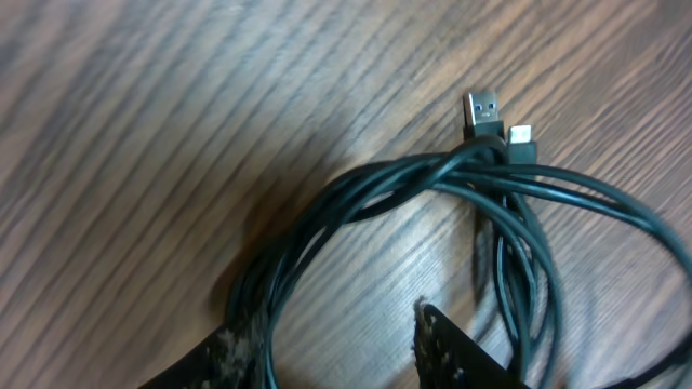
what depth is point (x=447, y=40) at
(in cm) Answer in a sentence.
Point (x=447, y=40) lies at roughly 13.9 cm from the camera.
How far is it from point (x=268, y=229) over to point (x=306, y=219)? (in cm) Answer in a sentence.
Measured in 3D, the distance from point (x=268, y=229) to point (x=306, y=219) is 2.0 cm.
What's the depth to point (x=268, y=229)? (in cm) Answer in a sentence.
The distance between the lens and point (x=268, y=229) is 14.0 cm.
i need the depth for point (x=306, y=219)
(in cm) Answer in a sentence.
In camera coordinates, point (x=306, y=219) has a depth of 13.0 cm.
